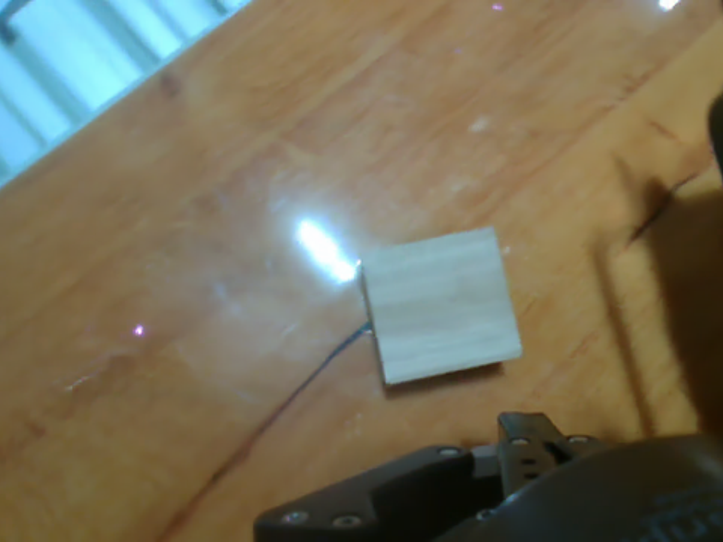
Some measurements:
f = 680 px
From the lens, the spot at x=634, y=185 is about 35.6 cm away.
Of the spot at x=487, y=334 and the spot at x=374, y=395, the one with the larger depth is the spot at x=374, y=395.
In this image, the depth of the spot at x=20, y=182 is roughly 35.0 cm.
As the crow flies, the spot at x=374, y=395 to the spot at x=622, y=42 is 23.2 cm.
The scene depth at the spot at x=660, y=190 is 35.6 cm.
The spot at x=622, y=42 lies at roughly 36.5 cm from the camera.
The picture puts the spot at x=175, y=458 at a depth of 33.5 cm.
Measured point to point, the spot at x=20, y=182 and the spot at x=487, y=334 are 24.1 cm apart.
